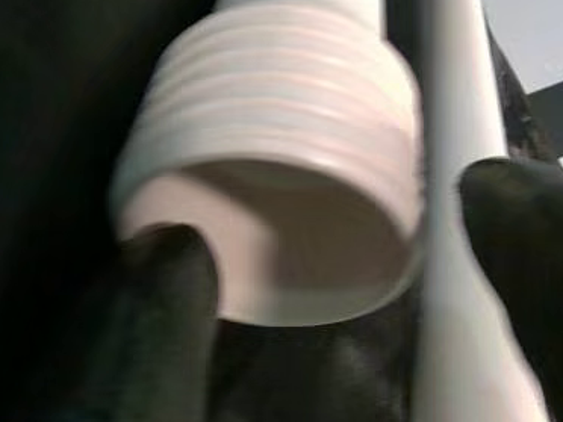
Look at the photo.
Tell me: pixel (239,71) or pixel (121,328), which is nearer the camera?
pixel (121,328)
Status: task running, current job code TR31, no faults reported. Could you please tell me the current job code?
It is TR31.
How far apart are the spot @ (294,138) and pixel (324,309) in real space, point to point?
0.040 metres
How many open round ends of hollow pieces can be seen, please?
Just one.
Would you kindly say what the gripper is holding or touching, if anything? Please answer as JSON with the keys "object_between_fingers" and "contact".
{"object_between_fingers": "white hollow cylindrical piece with ridges, beside a white tube", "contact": "unclear"}
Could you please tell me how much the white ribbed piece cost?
I'm sorry, but its price can't be told from a photo.
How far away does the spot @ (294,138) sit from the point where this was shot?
0.090 metres
